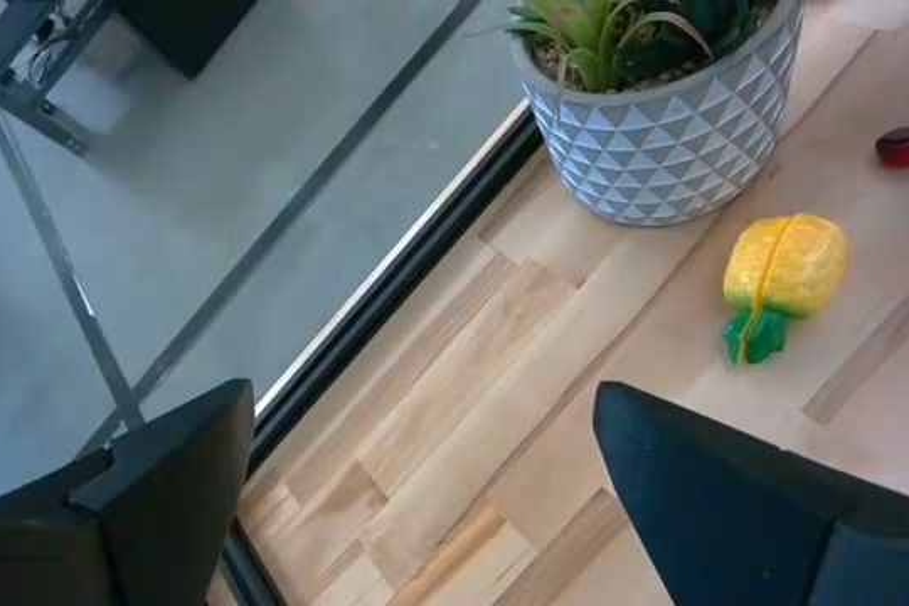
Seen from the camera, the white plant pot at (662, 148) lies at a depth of 27.2 cm.
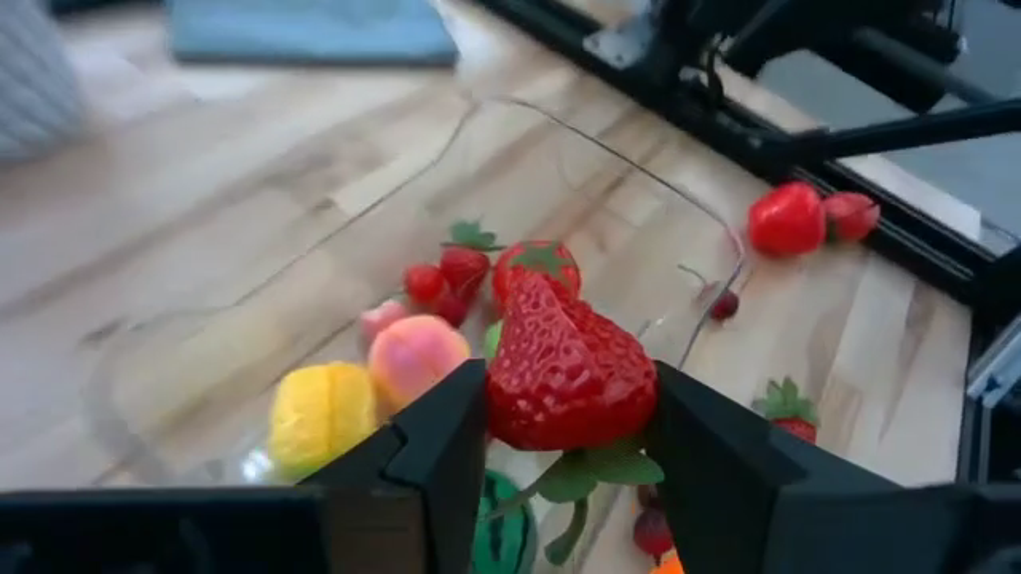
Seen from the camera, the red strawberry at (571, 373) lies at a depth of 9.4 cm.
